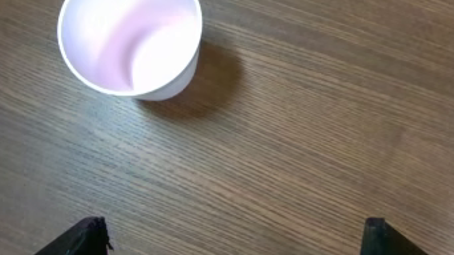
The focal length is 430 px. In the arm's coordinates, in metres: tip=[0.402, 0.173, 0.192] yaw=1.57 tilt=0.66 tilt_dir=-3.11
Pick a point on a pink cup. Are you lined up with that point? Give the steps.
Pink cup: at (128, 29)
Where the gripper would land if it went straight down: (241, 197)
Error right in the picture ≈ -0.080 m
Error up in the picture ≈ 0.113 m
Picture right, in the arm's axes = (cos(yaw), sin(yaw)) = (cos(1.57), sin(1.57)) = (0.001, 1.000)
Picture up, in the arm's axes = (-sin(yaw), cos(yaw)) = (-1.000, 0.001)
Move = error right * picture right + error up * picture up = -0.080 * (0.001, 1.000) + 0.113 * (-1.000, 0.001) = (-0.113, -0.080) m
New position = tip + move = (0.402, 0.173) + (-0.113, -0.080) = (0.289, 0.093) m
Distance to move = sqrt((-0.113)^2 + (-0.080)^2) = 0.138 m
Lined up (within 0.02 m)? 0.138 >= 0.02, so no
